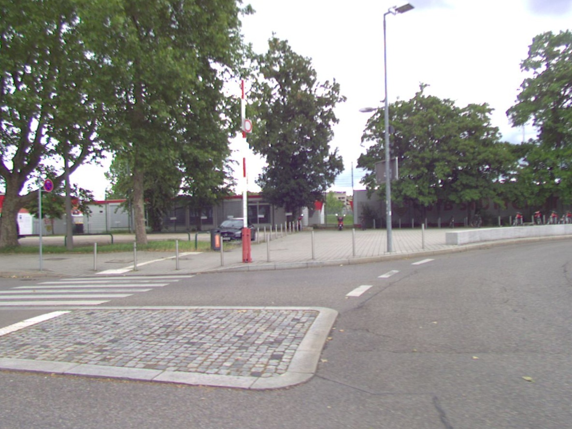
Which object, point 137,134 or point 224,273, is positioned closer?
point 224,273

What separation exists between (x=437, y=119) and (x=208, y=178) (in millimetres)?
20714

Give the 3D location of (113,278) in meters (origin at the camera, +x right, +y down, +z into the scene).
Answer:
(-5.36, 1.96, 15.05)

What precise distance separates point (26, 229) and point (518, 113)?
177ft

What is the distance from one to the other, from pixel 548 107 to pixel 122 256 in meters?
32.8

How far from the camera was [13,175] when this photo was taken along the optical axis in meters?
27.6

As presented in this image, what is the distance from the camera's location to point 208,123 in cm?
2432

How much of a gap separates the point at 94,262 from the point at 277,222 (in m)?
28.7

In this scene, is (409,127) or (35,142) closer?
(35,142)

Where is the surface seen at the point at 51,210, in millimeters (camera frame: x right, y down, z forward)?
(-23120, -348, 47601)

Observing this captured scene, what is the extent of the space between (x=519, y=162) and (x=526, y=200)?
3.78 m

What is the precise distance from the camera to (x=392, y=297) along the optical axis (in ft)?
30.1

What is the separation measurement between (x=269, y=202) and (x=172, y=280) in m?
28.1

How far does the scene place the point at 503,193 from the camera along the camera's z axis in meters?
37.1

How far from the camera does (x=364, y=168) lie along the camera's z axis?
40.5 metres

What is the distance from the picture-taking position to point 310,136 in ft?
131

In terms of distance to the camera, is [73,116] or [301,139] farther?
[301,139]

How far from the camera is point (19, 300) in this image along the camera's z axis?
35.0 feet

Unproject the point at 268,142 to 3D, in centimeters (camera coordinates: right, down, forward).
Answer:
(-139, -573, 3947)

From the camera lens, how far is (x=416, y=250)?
1864 cm

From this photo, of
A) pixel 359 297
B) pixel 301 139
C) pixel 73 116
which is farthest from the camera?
pixel 301 139

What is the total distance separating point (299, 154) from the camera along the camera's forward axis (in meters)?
43.5

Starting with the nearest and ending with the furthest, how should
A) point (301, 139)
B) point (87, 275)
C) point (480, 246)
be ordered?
1. point (87, 275)
2. point (480, 246)
3. point (301, 139)
